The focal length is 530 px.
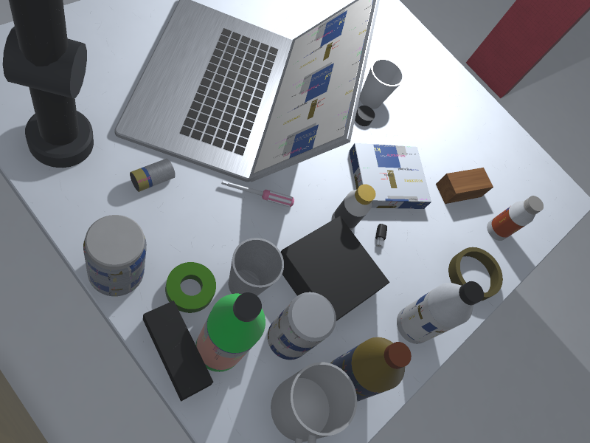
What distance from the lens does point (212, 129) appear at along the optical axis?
2.944 feet

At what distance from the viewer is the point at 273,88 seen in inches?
38.46

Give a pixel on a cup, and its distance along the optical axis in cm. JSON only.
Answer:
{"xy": [255, 266], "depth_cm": 80.1}

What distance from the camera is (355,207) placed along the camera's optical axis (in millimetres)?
831

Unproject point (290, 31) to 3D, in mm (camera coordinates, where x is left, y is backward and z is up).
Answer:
(10, -1070, 386)

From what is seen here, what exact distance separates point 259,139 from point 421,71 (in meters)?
0.433

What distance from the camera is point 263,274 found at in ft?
2.607

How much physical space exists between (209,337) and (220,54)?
563mm

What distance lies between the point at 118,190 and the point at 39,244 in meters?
0.741

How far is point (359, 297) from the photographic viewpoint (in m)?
0.793

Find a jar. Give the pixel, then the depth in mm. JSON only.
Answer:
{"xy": [115, 255], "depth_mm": 651}

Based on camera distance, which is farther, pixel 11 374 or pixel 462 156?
pixel 11 374

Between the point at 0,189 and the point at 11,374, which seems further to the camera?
the point at 0,189

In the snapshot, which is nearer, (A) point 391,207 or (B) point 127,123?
(B) point 127,123

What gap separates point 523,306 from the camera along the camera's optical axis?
178.3cm

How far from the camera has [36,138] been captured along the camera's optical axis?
776 millimetres

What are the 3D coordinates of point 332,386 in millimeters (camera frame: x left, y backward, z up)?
(-52, -733, -229)

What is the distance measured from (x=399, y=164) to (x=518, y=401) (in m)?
1.056

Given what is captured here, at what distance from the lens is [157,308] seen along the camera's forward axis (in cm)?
72.4

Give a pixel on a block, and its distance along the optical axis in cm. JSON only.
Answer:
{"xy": [464, 185], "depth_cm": 96.6}
